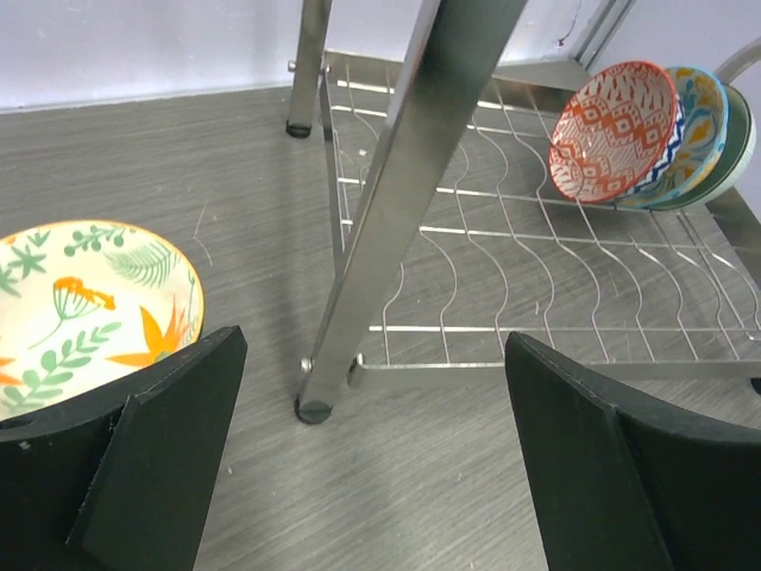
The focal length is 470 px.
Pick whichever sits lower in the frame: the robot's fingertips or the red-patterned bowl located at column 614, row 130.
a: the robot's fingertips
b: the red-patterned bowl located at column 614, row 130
a
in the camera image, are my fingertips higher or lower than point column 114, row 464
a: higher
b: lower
a
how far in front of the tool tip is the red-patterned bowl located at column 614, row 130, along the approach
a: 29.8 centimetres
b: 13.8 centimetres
a
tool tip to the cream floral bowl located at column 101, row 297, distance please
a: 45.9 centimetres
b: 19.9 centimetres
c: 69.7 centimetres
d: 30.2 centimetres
b
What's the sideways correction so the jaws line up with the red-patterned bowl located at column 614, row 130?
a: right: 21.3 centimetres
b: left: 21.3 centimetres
a
